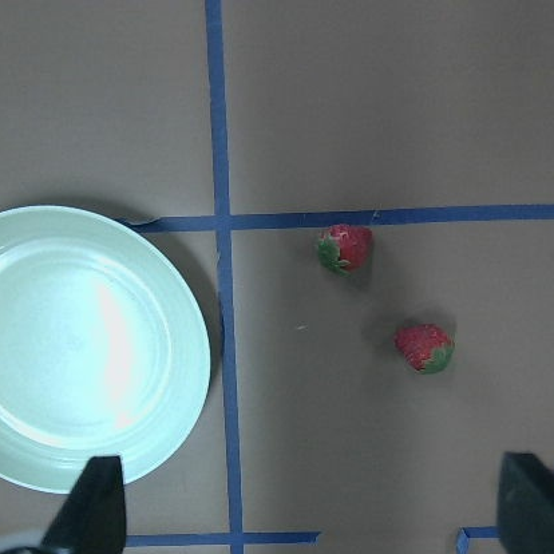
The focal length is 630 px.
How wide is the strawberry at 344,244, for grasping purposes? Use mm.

around 32 mm

